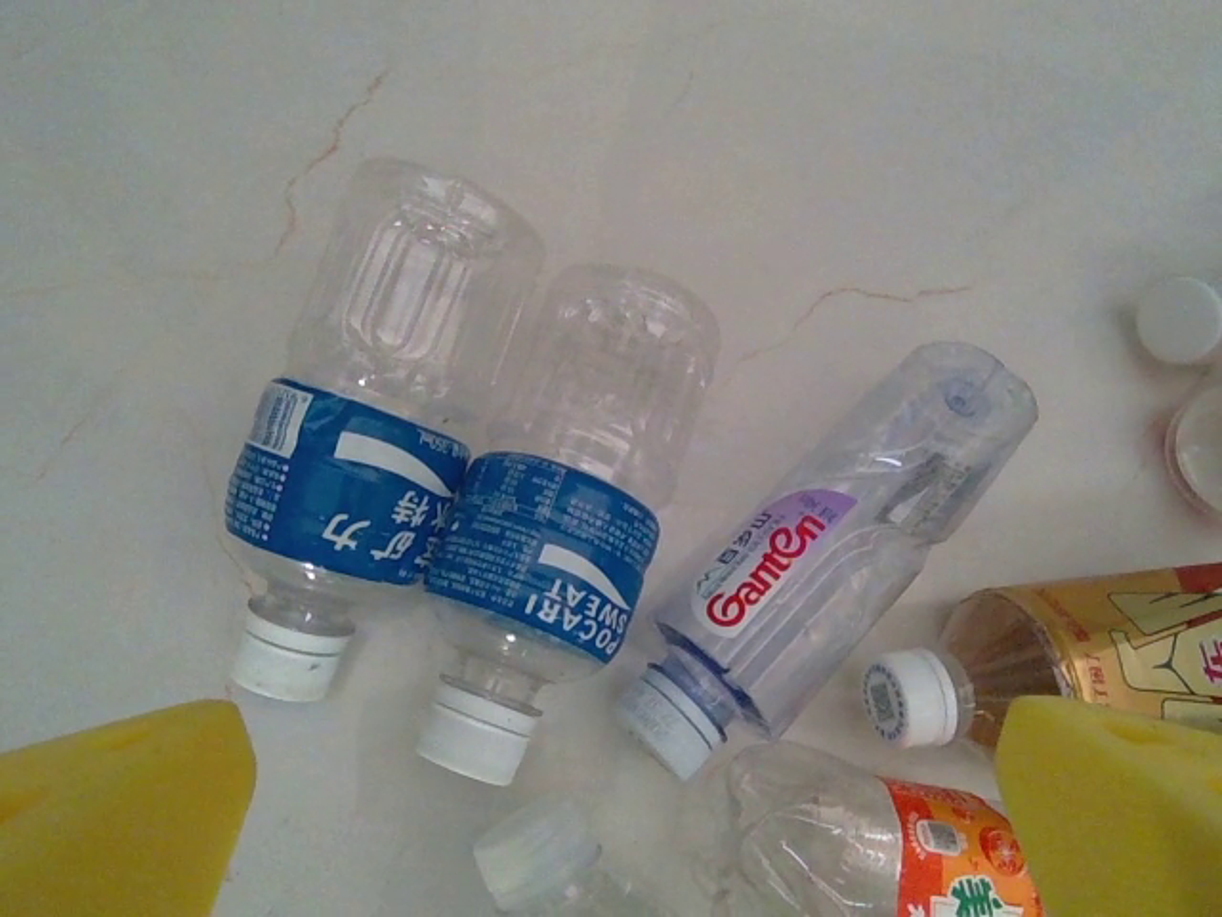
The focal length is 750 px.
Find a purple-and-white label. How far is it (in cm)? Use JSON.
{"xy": [772, 562], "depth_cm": 22.9}
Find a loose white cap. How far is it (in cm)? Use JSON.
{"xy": [1179, 318], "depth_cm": 31.7}
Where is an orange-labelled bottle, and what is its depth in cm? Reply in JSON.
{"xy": [898, 841], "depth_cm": 20.8}
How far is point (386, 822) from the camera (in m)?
0.23
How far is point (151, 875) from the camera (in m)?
0.08
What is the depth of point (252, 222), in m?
0.28
